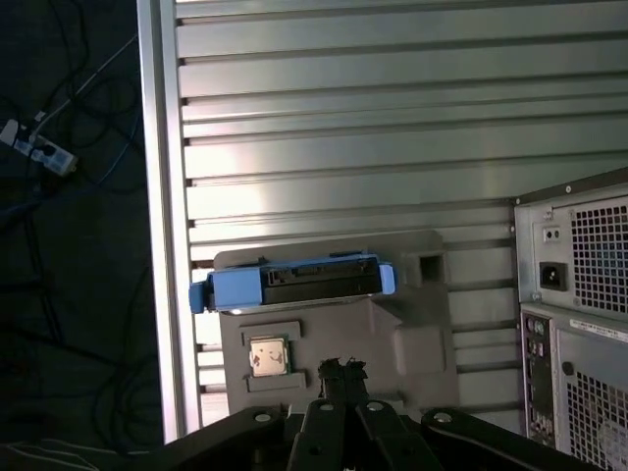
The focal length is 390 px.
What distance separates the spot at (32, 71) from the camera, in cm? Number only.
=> 118.7
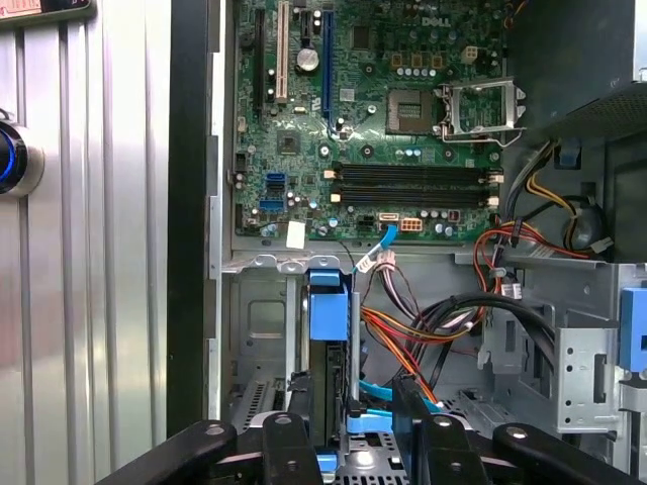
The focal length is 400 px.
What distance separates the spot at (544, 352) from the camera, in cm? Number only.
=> 26.6
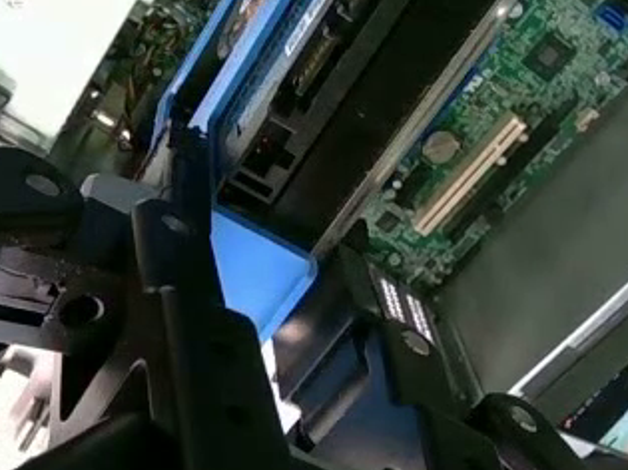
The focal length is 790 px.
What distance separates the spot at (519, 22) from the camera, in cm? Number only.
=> 44.9
